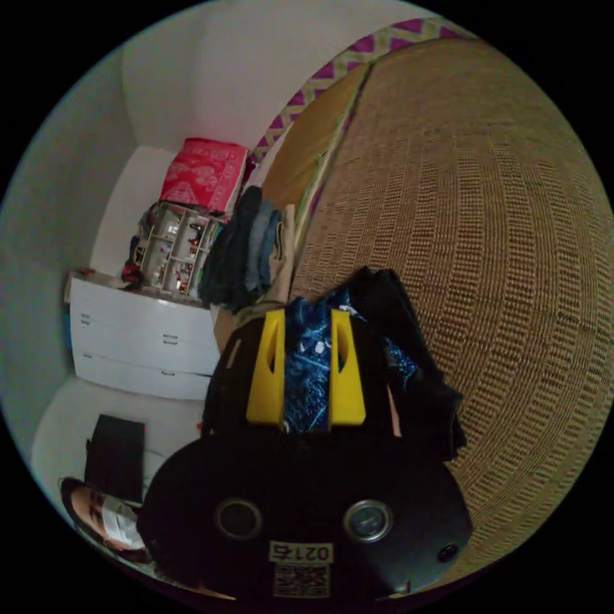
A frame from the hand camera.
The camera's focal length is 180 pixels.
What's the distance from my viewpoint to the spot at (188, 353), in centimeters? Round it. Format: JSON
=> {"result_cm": 247}
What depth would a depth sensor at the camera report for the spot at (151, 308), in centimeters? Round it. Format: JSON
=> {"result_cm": 201}
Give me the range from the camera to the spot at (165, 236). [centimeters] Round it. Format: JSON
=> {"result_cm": 235}
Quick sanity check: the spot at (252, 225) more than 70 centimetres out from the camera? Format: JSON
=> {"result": false}
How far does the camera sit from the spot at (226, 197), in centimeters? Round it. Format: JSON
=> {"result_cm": 221}
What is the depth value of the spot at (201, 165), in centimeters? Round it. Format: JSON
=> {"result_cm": 191}
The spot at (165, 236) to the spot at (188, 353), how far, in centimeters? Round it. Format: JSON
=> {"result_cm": 199}
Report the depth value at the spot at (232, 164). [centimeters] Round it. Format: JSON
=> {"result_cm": 203}
